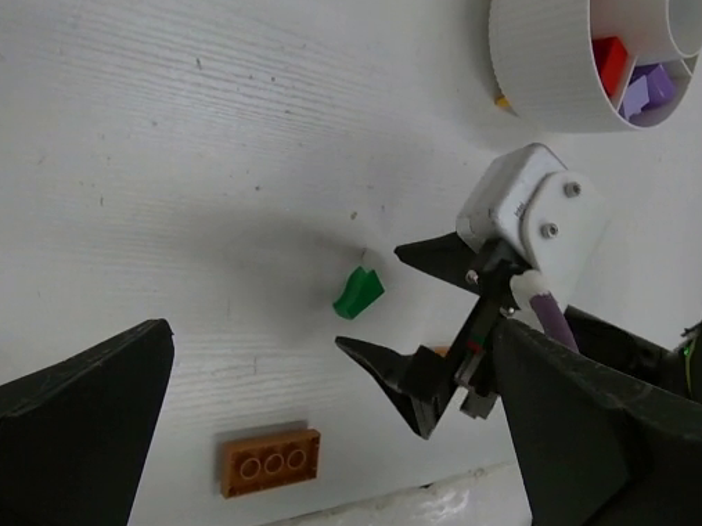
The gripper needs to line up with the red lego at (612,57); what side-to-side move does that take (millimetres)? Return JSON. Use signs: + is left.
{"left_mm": -173}
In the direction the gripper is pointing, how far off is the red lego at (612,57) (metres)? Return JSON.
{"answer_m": 0.237}
